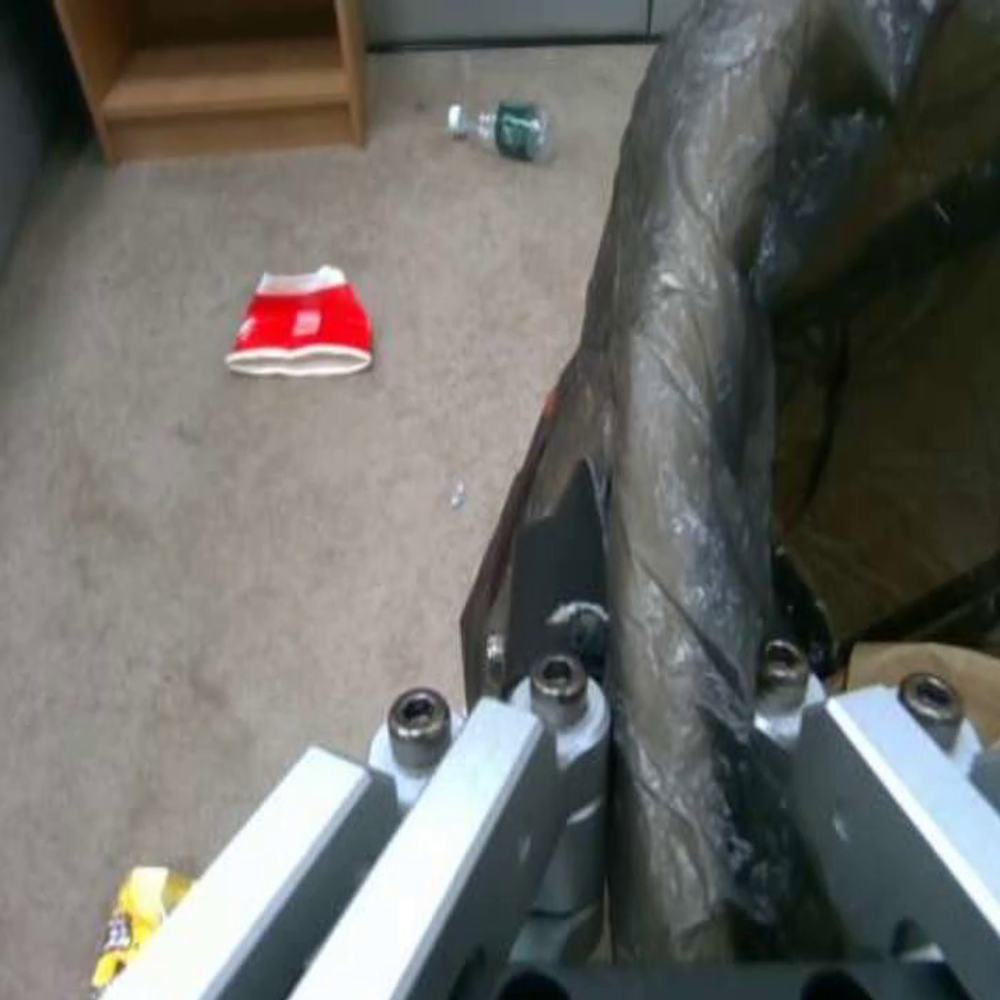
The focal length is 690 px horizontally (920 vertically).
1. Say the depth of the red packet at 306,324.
779 millimeters
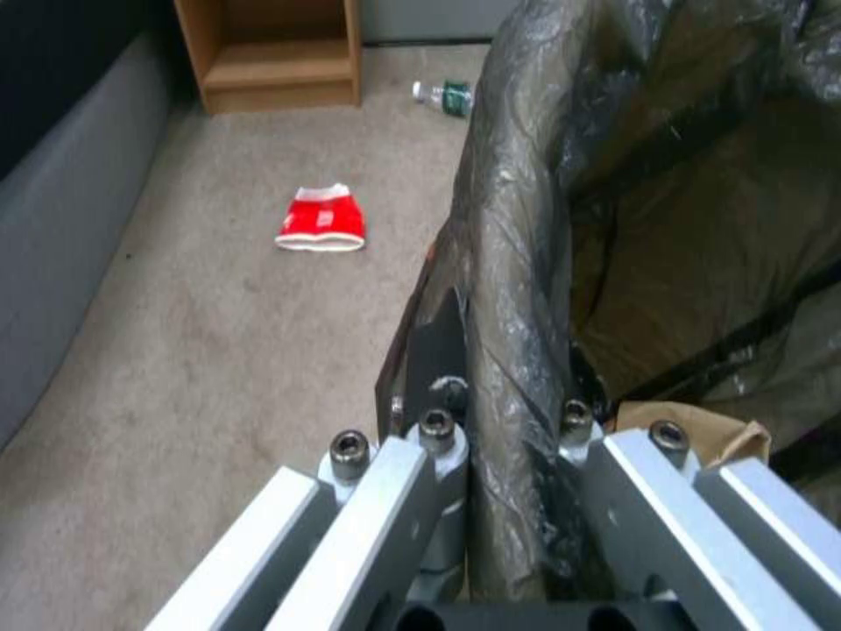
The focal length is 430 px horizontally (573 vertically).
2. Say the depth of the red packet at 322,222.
781 millimeters
